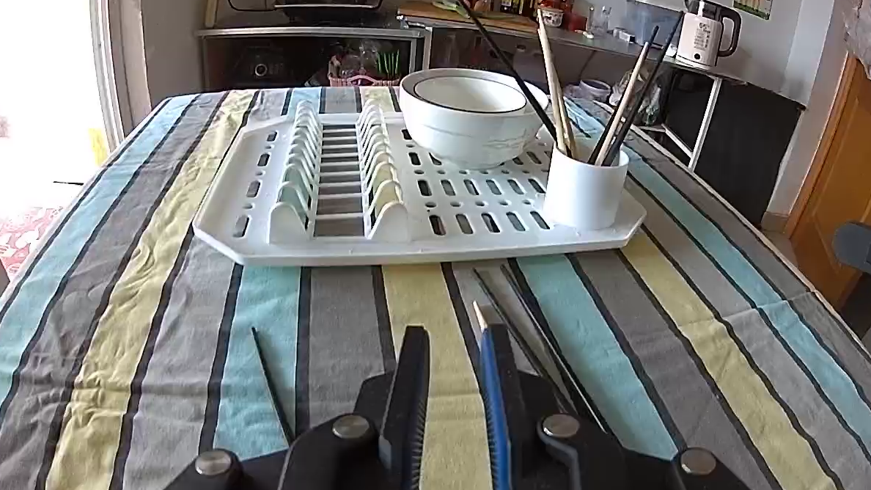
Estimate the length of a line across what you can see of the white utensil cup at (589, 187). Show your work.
Real size ≈ 6.5 cm
Edges: (548, 180), (622, 194)
Size in the image = sqrt((622 - 548)^2 + (194 - 180)^2) = 75 px
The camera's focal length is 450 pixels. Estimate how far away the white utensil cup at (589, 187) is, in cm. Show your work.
Distance from the camera = focal length * real size / size in the image = 450 * 6.5 / 75 = 39.0 cm
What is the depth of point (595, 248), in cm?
35.4
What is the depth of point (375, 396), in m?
0.09
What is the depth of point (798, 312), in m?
0.32
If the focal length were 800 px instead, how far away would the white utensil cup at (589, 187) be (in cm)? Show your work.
Distance from the camera = focal length * real size / size in the image = 800 * 6.5 / 75 = 69.3 cm
